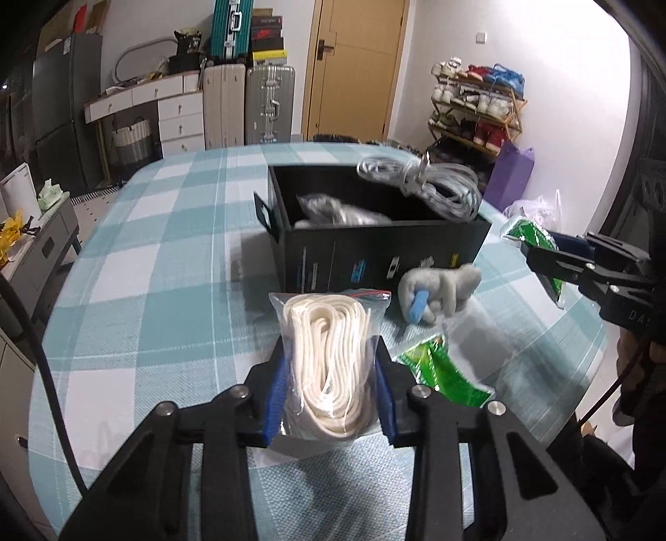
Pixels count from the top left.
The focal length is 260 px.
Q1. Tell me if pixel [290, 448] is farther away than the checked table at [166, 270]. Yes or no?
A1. No

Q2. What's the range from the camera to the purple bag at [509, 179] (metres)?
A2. About 1.048 m.

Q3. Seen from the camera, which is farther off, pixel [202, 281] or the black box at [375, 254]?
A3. Looks like pixel [202, 281].

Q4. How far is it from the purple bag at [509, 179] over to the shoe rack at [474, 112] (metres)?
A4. Roughly 0.465 m.

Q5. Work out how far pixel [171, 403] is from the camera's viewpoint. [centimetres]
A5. The camera is 6.3 cm from pixel [171, 403].

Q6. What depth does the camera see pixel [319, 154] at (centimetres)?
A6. Depth: 49.0 cm.

